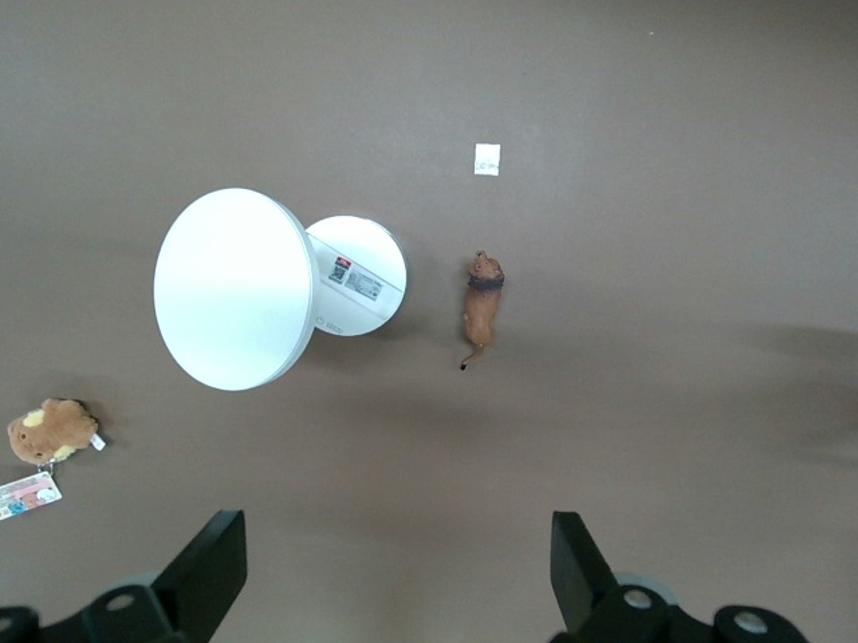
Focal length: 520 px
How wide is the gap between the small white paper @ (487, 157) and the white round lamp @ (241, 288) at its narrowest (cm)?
10.4 centimeters.
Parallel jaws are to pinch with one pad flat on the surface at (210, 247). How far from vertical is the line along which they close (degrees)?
16°.
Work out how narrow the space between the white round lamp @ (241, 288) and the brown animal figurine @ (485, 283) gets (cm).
5.8 centimeters.
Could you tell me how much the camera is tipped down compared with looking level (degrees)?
79°.
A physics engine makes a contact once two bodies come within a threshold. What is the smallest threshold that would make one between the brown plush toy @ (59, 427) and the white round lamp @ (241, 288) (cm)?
26.0 centimeters.
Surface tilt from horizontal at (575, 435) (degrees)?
0°.
